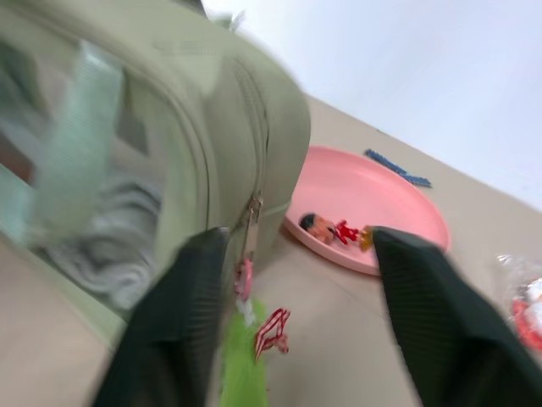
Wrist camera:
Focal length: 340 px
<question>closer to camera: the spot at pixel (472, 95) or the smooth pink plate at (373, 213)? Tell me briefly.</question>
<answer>the smooth pink plate at (373, 213)</answer>
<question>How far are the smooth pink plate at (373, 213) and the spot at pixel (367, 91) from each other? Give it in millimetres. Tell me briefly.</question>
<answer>Best guess: 324 mm.</answer>
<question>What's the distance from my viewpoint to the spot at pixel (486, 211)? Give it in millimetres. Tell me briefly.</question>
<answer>Its depth is about 463 mm.</answer>
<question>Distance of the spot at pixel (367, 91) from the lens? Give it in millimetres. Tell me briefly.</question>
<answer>Looks like 606 mm.</answer>
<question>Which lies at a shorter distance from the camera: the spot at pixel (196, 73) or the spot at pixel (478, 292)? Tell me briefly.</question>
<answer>Pretty sure it's the spot at pixel (478, 292).</answer>
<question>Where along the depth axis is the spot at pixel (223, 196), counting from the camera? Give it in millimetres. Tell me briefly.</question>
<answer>I'd say 134 mm.</answer>
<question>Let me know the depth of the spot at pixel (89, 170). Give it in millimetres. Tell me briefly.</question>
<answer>Looks like 139 mm.</answer>
